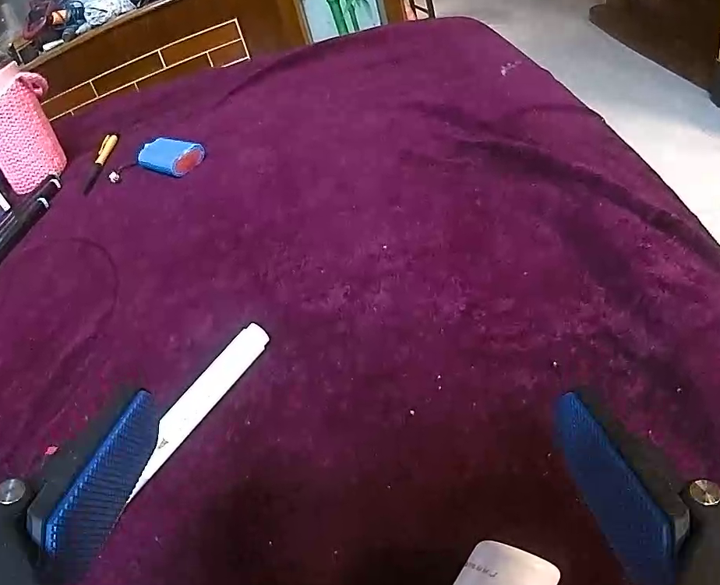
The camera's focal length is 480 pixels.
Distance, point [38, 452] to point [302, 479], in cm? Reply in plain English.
Looks like 15 cm.
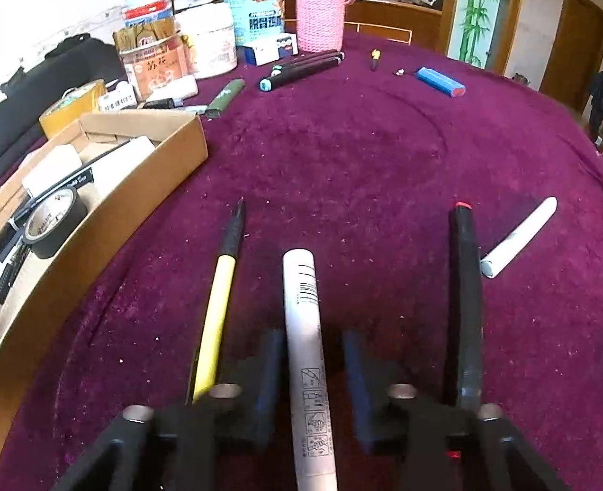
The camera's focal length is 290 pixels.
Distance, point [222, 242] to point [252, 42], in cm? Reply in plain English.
Looks like 36 cm.
